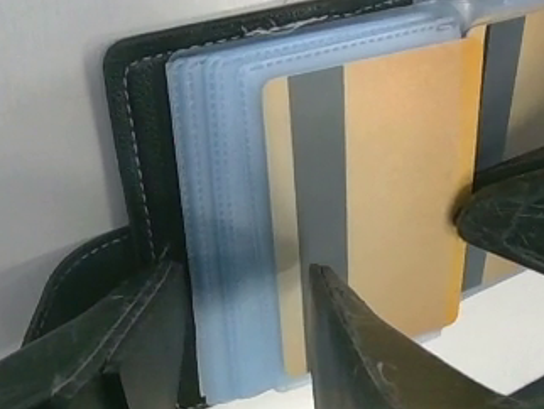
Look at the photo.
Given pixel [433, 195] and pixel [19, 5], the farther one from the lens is pixel [433, 195].
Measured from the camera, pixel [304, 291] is 171 millimetres away.
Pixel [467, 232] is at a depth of 173 millimetres.
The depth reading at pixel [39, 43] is 121 millimetres.
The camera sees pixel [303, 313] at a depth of 174 millimetres.
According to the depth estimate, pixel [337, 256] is 169 millimetres from the camera.
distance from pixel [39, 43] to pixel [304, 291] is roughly 88 millimetres
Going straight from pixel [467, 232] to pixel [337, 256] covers 35 millimetres.
